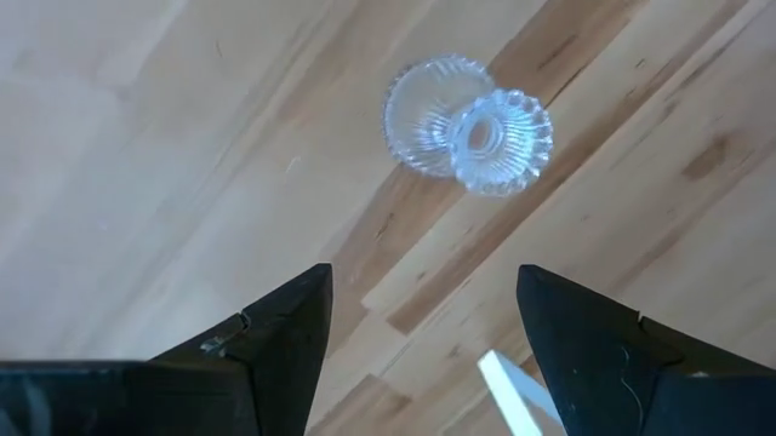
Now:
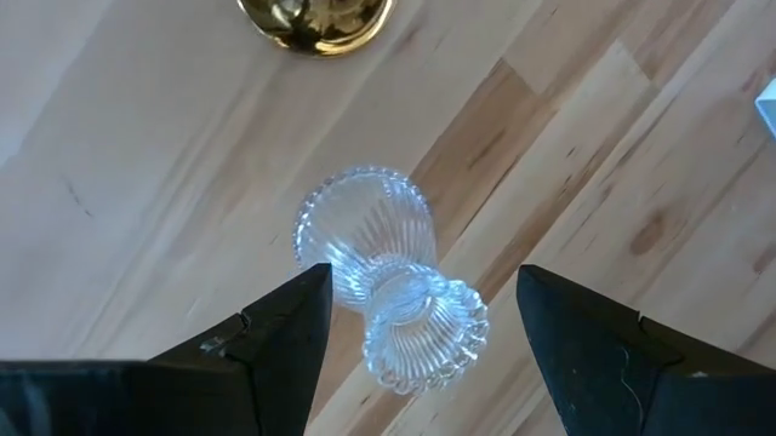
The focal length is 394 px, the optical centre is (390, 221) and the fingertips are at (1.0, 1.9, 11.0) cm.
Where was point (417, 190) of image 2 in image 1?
[491, 82]
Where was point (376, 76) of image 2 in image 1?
out of view
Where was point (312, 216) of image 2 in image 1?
[395, 100]
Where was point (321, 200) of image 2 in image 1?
[401, 85]
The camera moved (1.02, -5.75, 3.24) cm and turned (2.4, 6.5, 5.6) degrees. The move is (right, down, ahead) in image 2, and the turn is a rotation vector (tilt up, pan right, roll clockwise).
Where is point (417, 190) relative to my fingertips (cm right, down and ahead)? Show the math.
Match in image 1: (491, 82)
Lens distortion: small
With the camera's turn undone = (491, 82) rotated by (-2.4, -6.5, -5.6) degrees = (431, 96)
Disparity in y = 96 - 190 = -94 px
Pixels from centre = 96 - 221 = -125 px
Depth = (focal length * move down - pixels from centre * move ahead) / disparity = (394 * (-5.75) - (-125) * 3.24) / (-94) = (-2265.5 - (-405)) / (-94) = -1860.5 / (-94) = 19.8 cm
Right of the camera = (x - centre x) * depth / focal length = (417 - 390) * 19.8 / 394 = 1.4 cm
Down from the camera = (y - centre y) * depth / focal length = (190 - 221) * 19.8 / 394 = -1.6 cm
From the fingertips = (right, down, depth) - fingertips = (1.4, -1.6, 19.8) - (1.0, 1.9, 11.0) = (0.4, -3.5, 8.8) cm
If I closed now, would that point be between the fingertips? no
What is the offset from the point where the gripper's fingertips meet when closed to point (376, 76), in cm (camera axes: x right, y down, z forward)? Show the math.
Match in image 1: out of view, so can't triangulate
Depth by eye ~ 17.6 cm
Right of the camera = (x - centre x) * depth / focal length = (376 - 390) * 17.6 / 394 = -0.6 cm
Down from the camera = (y - centre y) * depth / focal length = (76 - 221) * 17.6 / 394 = -6.5 cm
From the fingertips = (right, down, depth) - fingertips = (-0.6, -6.5, 17.6) - (1.0, 1.9, 11.0) = (-1.6, -8.4, 6.6) cm
If I closed now, would that point be between the fingertips? no
